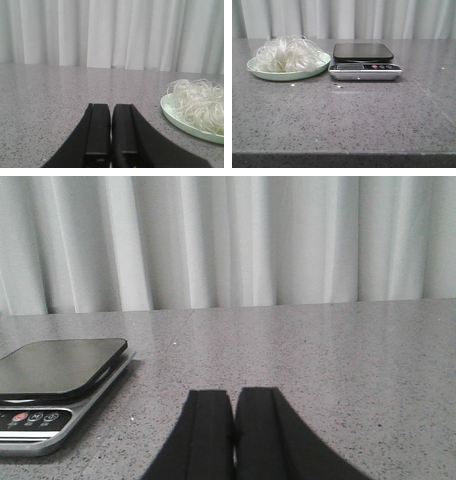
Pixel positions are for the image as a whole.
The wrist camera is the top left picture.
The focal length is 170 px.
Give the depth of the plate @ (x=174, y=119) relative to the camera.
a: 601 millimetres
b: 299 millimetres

b: 299 millimetres

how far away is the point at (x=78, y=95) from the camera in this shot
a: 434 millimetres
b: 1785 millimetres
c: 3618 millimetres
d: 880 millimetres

a: 434 millimetres

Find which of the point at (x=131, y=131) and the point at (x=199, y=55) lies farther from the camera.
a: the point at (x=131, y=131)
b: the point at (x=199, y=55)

b: the point at (x=199, y=55)

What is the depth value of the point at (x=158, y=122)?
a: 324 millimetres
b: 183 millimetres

a: 324 millimetres

